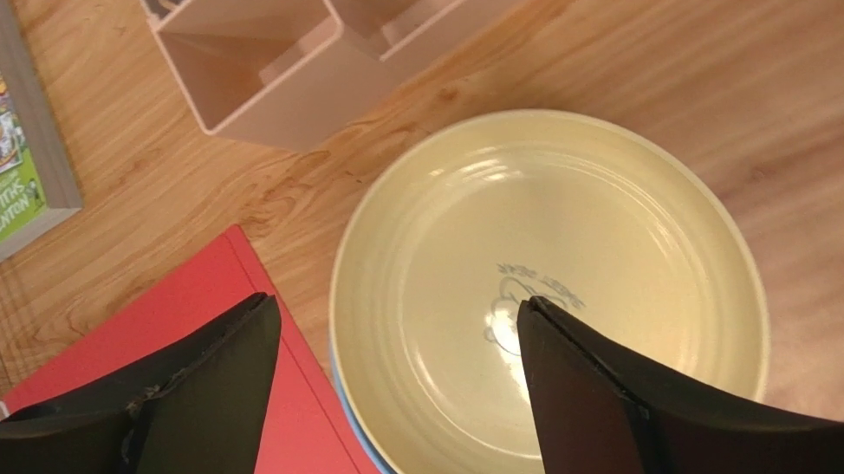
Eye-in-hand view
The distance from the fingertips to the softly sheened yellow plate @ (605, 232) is 165 mm.
